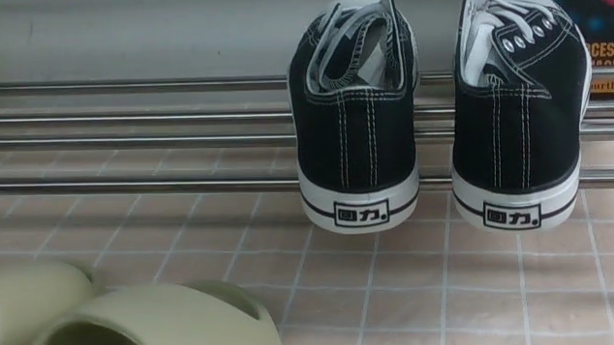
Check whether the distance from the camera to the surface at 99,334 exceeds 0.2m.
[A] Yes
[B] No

A

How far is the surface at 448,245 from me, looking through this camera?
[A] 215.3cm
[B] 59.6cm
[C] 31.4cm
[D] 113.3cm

B

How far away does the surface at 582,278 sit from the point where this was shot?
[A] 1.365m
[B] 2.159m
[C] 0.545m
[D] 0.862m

C

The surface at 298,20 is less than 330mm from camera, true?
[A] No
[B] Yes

A

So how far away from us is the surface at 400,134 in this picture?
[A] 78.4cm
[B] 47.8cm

B

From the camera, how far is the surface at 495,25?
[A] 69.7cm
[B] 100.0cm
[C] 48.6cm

C

